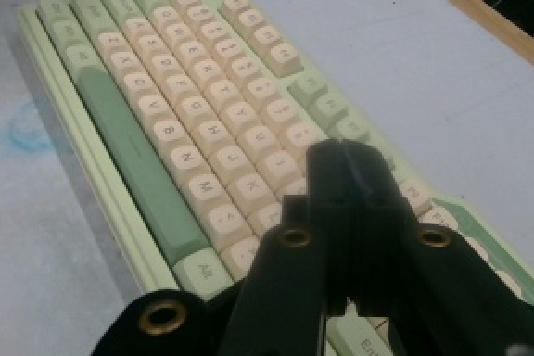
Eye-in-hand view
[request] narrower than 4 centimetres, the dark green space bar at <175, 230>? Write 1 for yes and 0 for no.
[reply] 1
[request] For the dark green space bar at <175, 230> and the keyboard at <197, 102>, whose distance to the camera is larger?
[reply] The farther one is the keyboard.
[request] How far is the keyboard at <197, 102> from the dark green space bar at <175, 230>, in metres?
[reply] About 0.07 metres.
